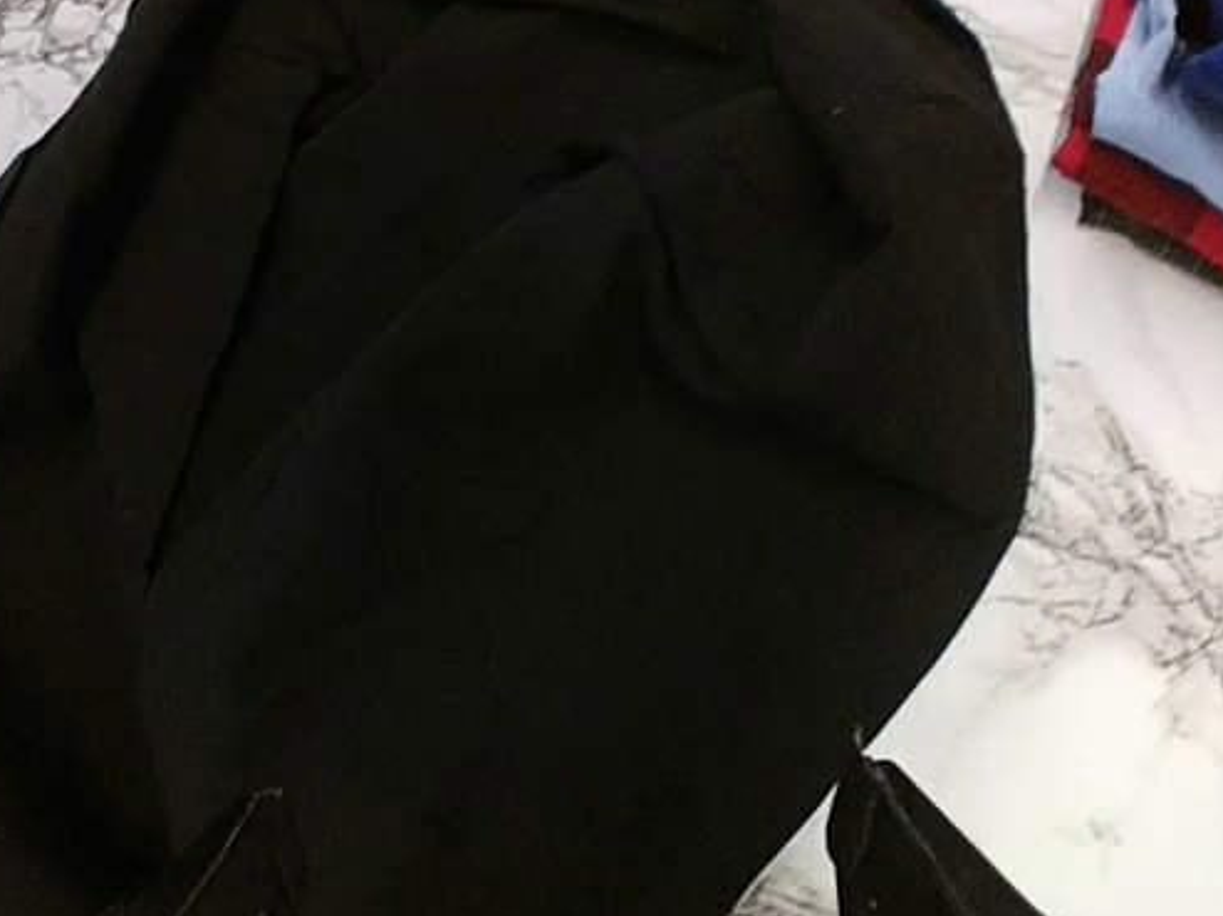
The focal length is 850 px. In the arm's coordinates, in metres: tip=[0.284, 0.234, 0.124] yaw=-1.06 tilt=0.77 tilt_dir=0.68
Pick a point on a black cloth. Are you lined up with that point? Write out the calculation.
Black cloth: pixel (464, 417)
Where the gripper would land if lowered straight down: (615, 751)
Offset right in the picture ≈ -0.030 m
Offset up in the picture ≈ 0.077 m
Picture right, in the arm's axes = (cos(yaw), sin(yaw)) = (cos(-1.06), sin(-1.06)) = (0.489, -0.872)
Picture up, in the arm's axes = (-sin(yaw), cos(yaw)) = (0.872, 0.489)
Move = offset right × picture right + offset up × picture up = -0.030 × (0.489, -0.872) + 0.077 × (0.872, 0.489) = (0.052, 0.064) m
Goal = tip + move = (0.284, 0.234) + (0.052, 0.064) = (0.336, 0.298) m
Distance to move = √(0.052² + 0.064²) = 0.082 m
Lined up (within 0.02 m)? 0.082 ≥ 0.02, so no
